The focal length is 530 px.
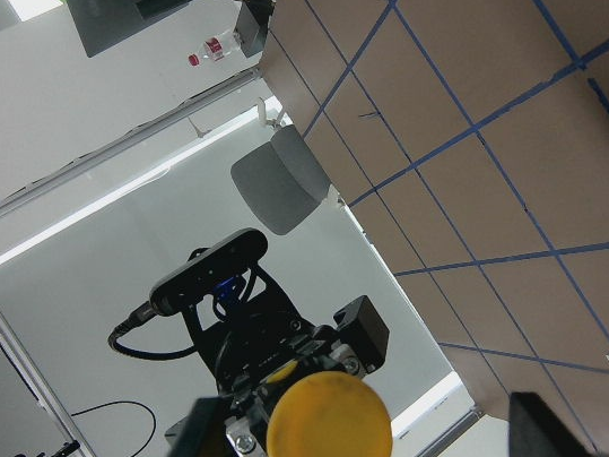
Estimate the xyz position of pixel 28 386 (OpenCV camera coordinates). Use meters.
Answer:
(-0.737, 0.422, 1.435)

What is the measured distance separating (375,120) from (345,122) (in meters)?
0.15

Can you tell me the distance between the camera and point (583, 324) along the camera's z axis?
885 millimetres

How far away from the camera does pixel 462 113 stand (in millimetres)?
840

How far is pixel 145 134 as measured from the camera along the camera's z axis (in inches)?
61.67

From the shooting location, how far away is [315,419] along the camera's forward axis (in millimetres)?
172

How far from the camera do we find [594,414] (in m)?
1.02

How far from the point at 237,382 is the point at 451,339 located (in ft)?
4.06

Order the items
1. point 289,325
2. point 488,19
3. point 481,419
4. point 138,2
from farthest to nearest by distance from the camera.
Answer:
point 481,419, point 138,2, point 488,19, point 289,325

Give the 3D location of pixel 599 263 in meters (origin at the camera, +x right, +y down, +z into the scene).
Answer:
(0.436, 0.051, 0.762)

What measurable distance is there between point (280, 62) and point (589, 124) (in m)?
0.88

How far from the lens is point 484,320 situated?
3.946 ft

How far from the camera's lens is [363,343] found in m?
0.28

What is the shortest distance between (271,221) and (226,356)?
2.11 m

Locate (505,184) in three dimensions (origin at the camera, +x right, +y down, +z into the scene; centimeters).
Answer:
(32.9, -7.1, 84.9)

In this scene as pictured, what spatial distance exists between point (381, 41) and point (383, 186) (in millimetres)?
407

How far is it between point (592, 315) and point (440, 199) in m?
0.35

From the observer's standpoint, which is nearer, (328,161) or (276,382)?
(276,382)

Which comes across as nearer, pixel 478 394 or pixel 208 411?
pixel 208 411

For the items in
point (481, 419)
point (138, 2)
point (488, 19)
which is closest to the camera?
point (488, 19)

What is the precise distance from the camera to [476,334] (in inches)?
50.58

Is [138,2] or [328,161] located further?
[328,161]

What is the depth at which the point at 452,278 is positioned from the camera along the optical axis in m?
1.22
